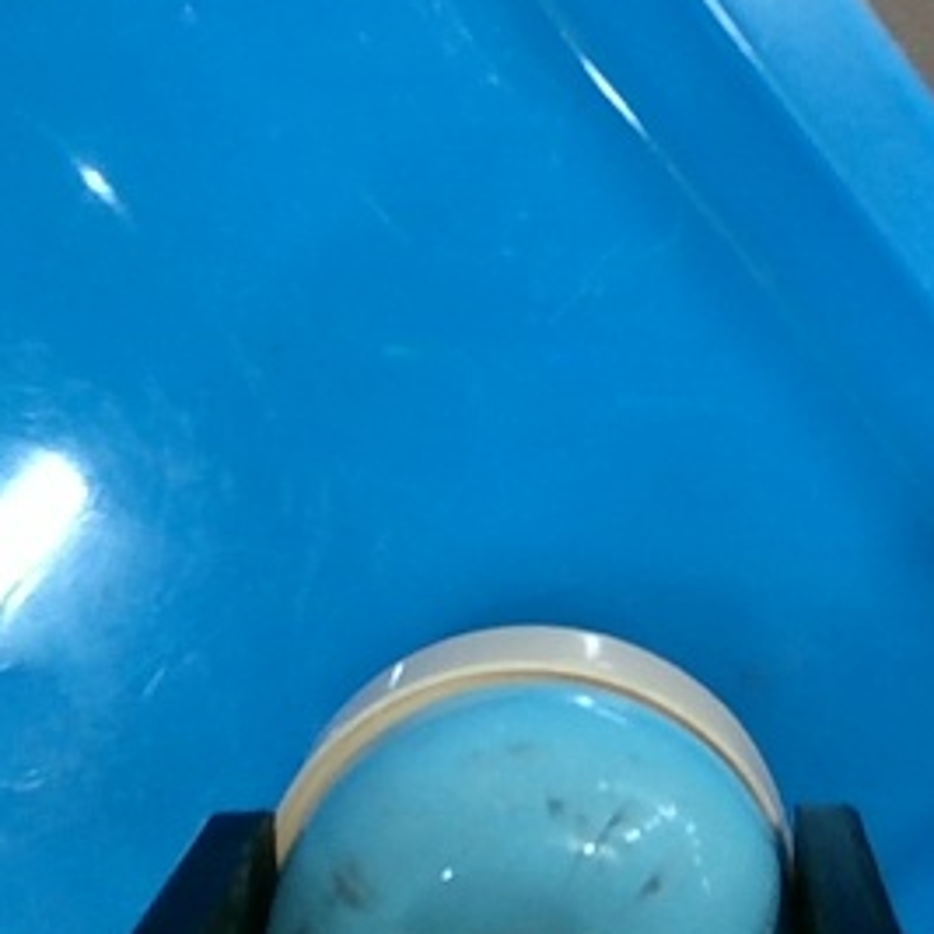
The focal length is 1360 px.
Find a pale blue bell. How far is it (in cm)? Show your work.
Position in the image: (526, 911)
Edges: (271, 916), (781, 916)
Span in the image = 781 − 271 = 510 px
True span ≈ 5.2 cm
Depth = focal length × true span ÷ span in the image = 1360 × 5.2 ÷ 510 = 13.9 cm
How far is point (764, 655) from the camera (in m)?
0.18
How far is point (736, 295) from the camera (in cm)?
17.7
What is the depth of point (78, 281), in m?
0.17
